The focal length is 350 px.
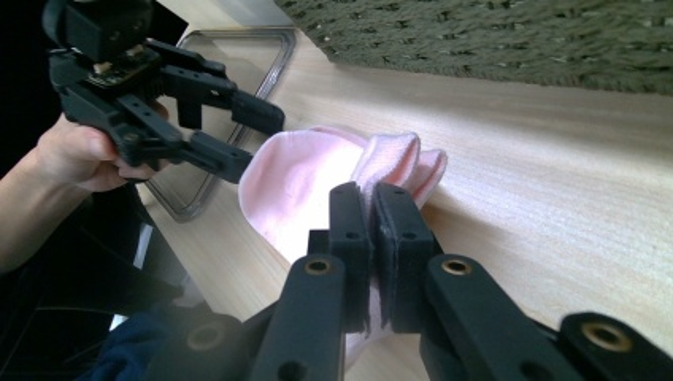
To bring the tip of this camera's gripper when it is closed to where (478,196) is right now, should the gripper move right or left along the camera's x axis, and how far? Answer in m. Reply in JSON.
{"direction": "right", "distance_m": 0.055}

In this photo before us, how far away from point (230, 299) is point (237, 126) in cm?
15.1

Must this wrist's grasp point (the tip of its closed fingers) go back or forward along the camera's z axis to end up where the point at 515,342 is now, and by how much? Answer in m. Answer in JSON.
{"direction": "back", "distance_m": 0.062}

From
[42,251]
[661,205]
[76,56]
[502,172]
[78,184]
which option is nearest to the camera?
[661,205]

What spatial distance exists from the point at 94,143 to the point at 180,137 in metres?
0.051

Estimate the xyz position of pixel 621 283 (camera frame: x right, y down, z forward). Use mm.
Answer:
(94, 31, 113)

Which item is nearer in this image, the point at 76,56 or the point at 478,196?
the point at 478,196

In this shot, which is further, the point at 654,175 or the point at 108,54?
the point at 108,54

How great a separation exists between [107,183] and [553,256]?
28.8 cm

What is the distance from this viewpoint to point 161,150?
198 millimetres

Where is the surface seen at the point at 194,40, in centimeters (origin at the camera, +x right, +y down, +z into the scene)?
(-20.0, -21.1, 48.6)

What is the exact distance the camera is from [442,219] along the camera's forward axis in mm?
160

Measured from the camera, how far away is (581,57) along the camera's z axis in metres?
0.128

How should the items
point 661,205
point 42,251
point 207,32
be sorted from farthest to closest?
point 207,32
point 42,251
point 661,205

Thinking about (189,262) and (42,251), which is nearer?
(189,262)

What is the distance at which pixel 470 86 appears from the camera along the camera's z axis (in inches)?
6.96

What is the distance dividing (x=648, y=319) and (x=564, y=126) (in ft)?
0.248

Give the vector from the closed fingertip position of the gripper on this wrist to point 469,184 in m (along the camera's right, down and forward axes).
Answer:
(0.052, -0.009, 0.046)

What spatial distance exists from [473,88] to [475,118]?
1.8 centimetres

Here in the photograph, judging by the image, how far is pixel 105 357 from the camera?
0.328m

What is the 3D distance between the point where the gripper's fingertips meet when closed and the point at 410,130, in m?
0.094

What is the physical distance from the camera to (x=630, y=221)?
11.7cm

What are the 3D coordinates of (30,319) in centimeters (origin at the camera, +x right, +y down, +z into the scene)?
(-36.3, 15.6, 40.9)

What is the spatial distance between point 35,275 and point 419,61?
0.482 meters

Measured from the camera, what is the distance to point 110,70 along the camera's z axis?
0.212m

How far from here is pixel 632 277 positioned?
0.112m

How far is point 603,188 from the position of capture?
0.125 metres
